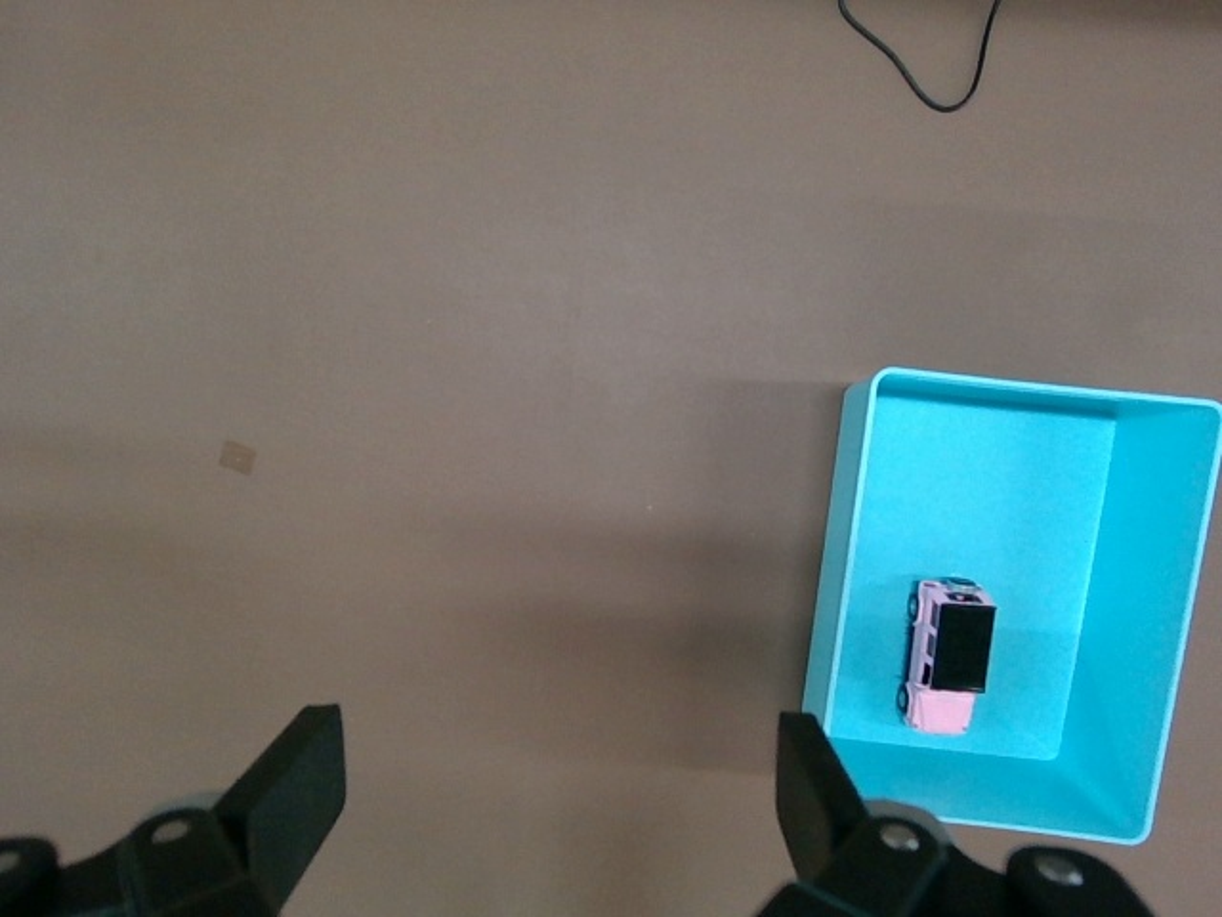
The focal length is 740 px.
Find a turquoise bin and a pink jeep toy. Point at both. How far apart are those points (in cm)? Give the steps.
Turquoise bin: at (1066, 497), depth ≈ 60.2 cm
Pink jeep toy: at (951, 612), depth ≈ 56.3 cm
Offset across the image ≈ 14.2 cm
Depth offset = 60.2 − 56.3 = 3.9 cm
Straight-line distance = √(offset across the image² + depth offset²) = √(14.2² + 3.9²) = 14.7 cm
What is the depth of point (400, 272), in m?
0.607
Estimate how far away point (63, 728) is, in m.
0.655
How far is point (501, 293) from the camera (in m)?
0.605
